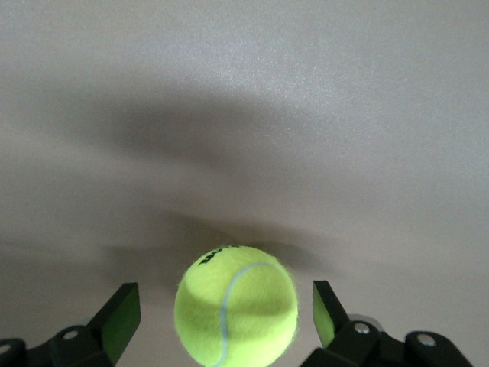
fingertips → the yellow-green tennis ball: 3.4 cm
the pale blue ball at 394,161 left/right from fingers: not found
